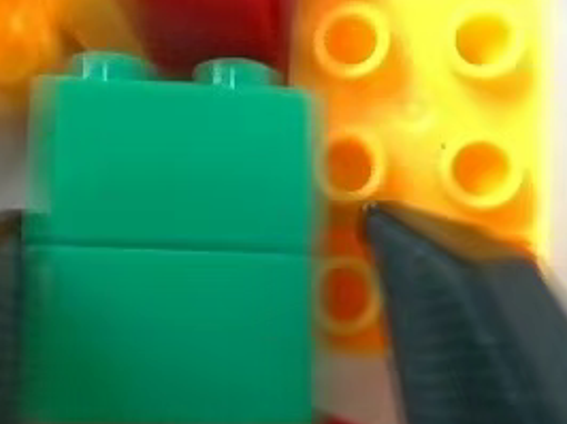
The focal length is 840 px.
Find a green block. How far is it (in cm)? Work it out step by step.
Location: (143, 337)
Opposite edges: (26, 336), (311, 339)
Size in the image = √((311 − 26)² + (339 − 336)²) = 285 px
Actual size ≈ 3.1 cm
Depth = focal length × actual size ÷ size in the image = 840 × 3.1 ÷ 285 = 9.1 cm
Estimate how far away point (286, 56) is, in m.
0.11
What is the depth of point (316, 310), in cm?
9.2
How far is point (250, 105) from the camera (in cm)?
9.3
